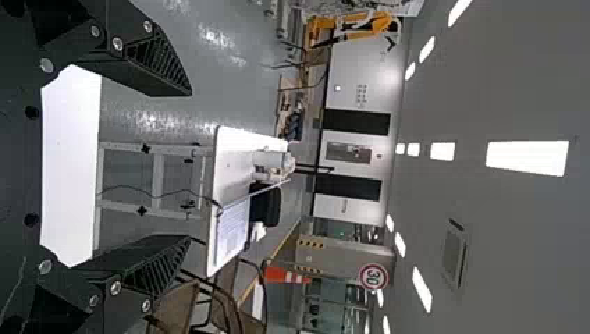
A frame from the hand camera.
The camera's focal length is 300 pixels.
Is the surface at (234,28) at less than 22 feet from the camera?
Answer: yes
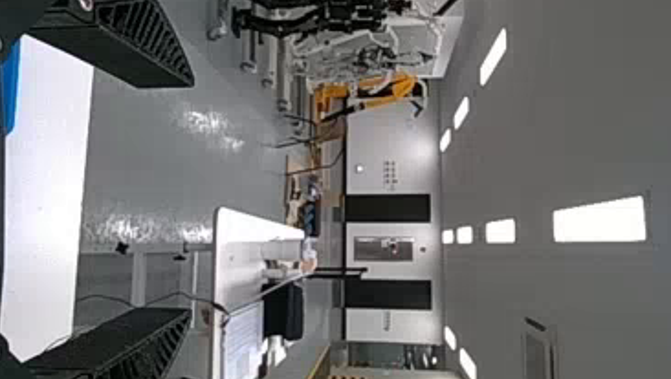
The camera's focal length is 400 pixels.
Is the surface at (605,141) at less than 20 feet from the camera?
Answer: yes
